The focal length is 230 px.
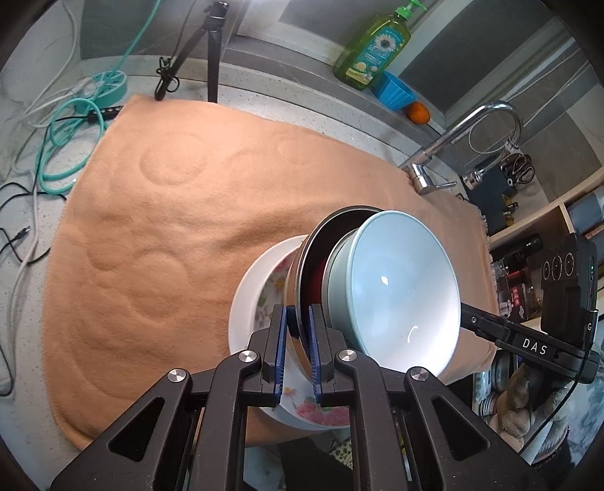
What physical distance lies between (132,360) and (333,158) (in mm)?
378

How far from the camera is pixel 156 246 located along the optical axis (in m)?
0.192

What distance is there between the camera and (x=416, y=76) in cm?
45.6

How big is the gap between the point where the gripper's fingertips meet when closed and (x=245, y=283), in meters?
0.076

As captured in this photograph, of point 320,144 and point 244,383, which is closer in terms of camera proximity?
point 244,383

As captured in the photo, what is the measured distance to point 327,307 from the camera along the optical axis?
117 mm

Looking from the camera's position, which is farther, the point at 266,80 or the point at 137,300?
the point at 266,80

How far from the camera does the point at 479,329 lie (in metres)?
0.130

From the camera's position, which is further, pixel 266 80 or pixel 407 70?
pixel 407 70

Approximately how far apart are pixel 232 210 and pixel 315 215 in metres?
0.102

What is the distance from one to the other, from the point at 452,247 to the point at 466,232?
135 mm

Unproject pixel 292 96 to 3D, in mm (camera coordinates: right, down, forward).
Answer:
(-12, -329, 414)

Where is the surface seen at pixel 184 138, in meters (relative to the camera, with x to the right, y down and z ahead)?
(-0.146, -0.143, 0.246)

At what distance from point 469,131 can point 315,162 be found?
68.6cm

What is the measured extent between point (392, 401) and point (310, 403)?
0.393ft

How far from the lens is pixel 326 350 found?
0.082 meters

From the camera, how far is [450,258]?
41.7 centimetres

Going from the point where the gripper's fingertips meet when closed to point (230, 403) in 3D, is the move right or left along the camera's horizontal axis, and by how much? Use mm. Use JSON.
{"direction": "left", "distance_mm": 19}

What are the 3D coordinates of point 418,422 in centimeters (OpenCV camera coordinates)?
(3.5, 4.9, 4.7)

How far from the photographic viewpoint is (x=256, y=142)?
0.961 ft

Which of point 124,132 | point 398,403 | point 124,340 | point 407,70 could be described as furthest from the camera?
point 407,70

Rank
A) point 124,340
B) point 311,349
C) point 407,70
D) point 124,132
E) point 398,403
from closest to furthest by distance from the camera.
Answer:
point 398,403
point 311,349
point 124,340
point 124,132
point 407,70

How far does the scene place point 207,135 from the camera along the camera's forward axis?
26.3cm

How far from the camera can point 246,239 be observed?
9.32 inches

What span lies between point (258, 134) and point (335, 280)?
0.271 meters

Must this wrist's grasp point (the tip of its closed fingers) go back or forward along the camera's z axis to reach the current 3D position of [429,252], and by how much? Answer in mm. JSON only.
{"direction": "forward", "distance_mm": 21}

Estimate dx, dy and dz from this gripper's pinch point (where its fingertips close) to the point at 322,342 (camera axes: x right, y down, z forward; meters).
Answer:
(0.010, 0.002, -0.043)
